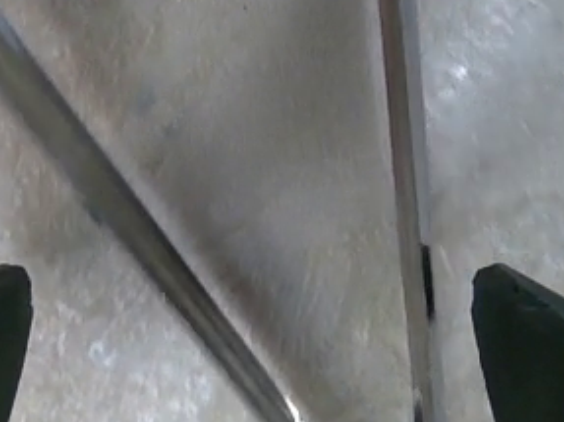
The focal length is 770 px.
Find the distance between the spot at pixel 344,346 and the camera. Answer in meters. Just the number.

0.175

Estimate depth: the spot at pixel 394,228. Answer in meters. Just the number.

0.164

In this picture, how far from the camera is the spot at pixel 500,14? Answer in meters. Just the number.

0.147

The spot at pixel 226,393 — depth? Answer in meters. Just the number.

0.177

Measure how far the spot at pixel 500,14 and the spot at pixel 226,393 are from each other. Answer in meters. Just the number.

0.100

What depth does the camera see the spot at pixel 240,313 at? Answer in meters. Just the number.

0.168

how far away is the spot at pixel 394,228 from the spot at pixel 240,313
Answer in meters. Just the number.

0.038

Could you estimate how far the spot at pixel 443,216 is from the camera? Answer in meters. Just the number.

0.164

